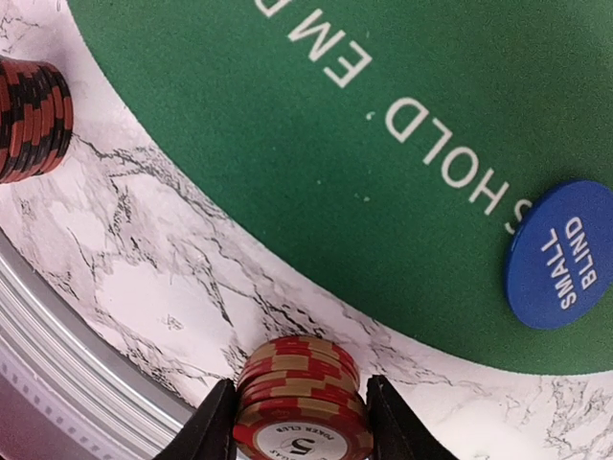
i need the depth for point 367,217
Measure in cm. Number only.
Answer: 8.1
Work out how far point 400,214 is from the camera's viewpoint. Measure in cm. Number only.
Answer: 8.0
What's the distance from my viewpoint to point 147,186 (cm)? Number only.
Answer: 8.8
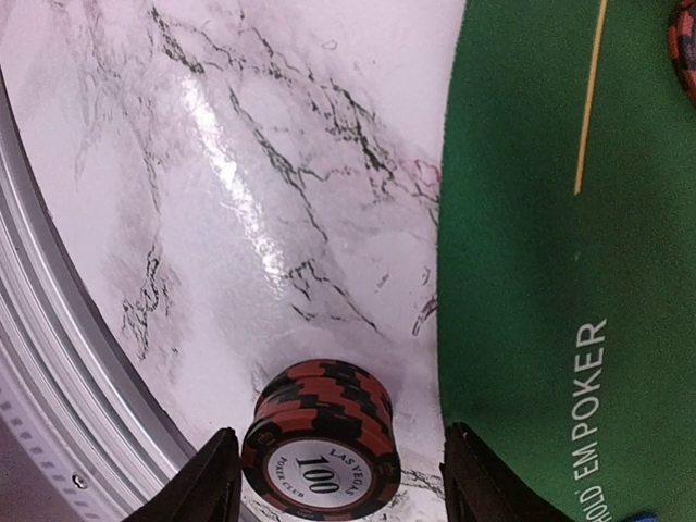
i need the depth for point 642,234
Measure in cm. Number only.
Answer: 8.4
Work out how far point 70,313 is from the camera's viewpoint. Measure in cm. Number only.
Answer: 11.7
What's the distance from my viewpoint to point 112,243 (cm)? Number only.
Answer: 10.4
